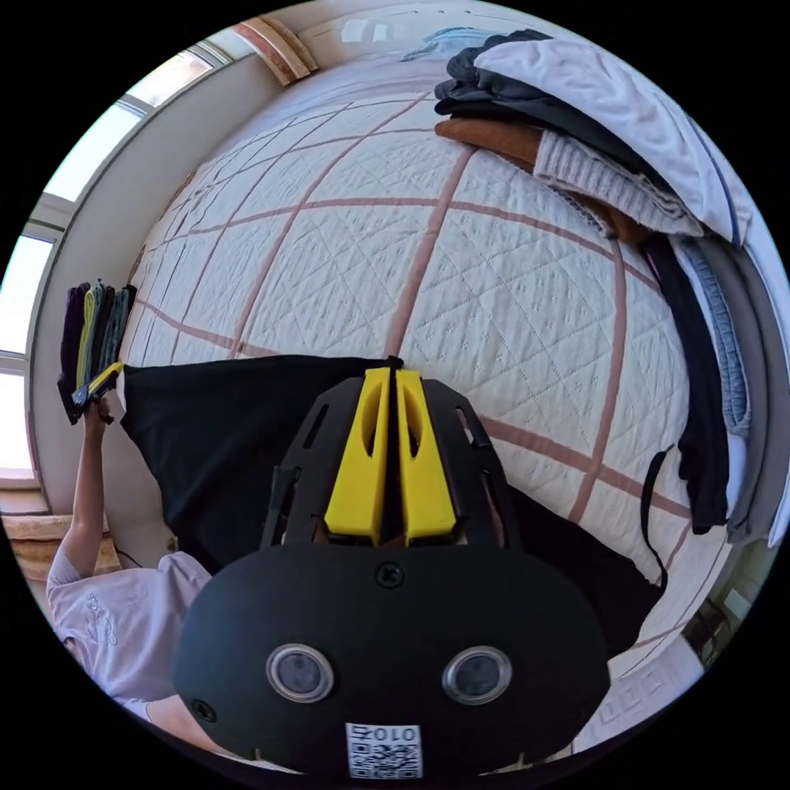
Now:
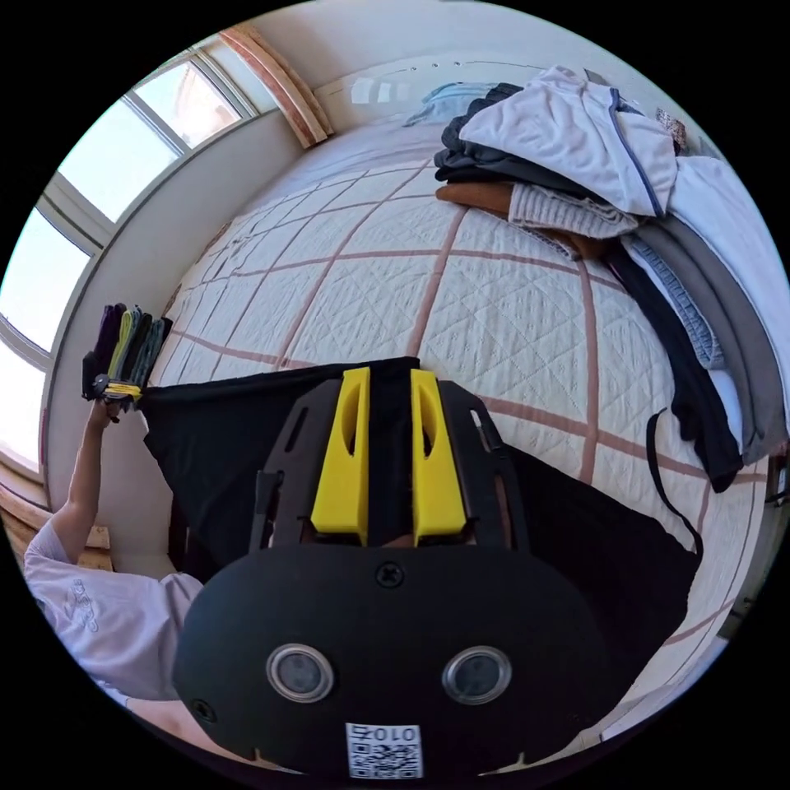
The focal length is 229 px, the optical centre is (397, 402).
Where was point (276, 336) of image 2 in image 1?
[232, 311]
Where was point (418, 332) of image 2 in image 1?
[402, 316]
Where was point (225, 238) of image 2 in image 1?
[188, 189]
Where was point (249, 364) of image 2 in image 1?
[205, 347]
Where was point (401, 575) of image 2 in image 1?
on the gripper
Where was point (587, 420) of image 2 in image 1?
[593, 452]
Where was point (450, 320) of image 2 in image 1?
[446, 303]
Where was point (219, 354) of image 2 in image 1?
[177, 331]
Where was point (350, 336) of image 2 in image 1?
[315, 316]
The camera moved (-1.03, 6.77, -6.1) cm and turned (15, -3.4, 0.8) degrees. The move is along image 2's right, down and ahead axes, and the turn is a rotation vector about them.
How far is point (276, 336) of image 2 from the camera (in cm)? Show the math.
Match in image 1: (232, 311)
Lens distortion: too large to triangulate
Depth by eye ≈ 37.8 cm
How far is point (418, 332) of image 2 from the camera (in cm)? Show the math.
Match in image 1: (402, 316)
Lens distortion: small
Without the rotation = (402, 316) rotated by (-15, 3.4, -0.8) degrees = (414, 379)
Parallax in y = 379 − 332 = 47 px
Pixels from centre = 379 − 402 = -23 px
Depth = (focal length × move down − pixels from centre × move ahead) ÷ parallax = (229 × 6.77 − (-23) × (-6.1)) ÷ 47 = (1550.33 − 140.3) ÷ 47 = 1410.03 ÷ 47 = 30.0 cm
